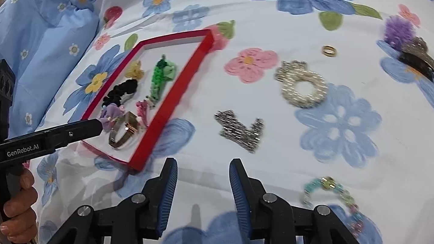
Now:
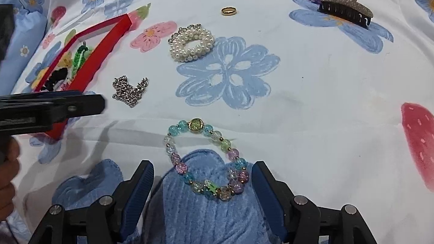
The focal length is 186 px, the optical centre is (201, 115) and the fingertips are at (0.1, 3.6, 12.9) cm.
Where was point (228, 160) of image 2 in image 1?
[349, 213]
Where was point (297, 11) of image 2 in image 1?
[384, 59]
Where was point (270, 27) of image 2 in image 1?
[369, 78]
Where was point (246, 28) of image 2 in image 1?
[350, 77]
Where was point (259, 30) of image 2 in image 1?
[362, 82]
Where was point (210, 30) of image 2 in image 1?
[321, 75]
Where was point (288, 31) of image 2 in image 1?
[383, 85]
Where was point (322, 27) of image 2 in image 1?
[407, 82]
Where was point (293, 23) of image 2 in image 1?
[386, 76]
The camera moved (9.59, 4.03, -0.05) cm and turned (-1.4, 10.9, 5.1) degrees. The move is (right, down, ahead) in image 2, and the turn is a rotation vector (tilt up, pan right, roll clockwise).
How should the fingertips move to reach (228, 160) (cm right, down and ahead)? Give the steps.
Same point in image 1: (349, 213)
Lens distortion: too large to triangulate
Estimated depth: about 13.1 cm
Right of the camera: about 2.0 cm
Down from the camera: about 3.3 cm
Offset = (right, down, depth) - fingertips = (2.0, 3.3, 13.1) - (0.1, 3.6, 12.9) = (1.9, -0.3, 0.2) cm
Between the fingers? yes
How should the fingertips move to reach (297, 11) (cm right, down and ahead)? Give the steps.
Same point in image 1: (384, 59)
Lens distortion: too large to triangulate
Estimated depth: about 21.9 cm
Right of the camera: about 14.4 cm
Down from the camera: about -15.5 cm
Offset = (right, down, depth) - fingertips = (14.4, -15.5, 21.9) - (0.1, 3.6, 12.9) = (14.3, -19.1, 9.0) cm
Between the fingers? no
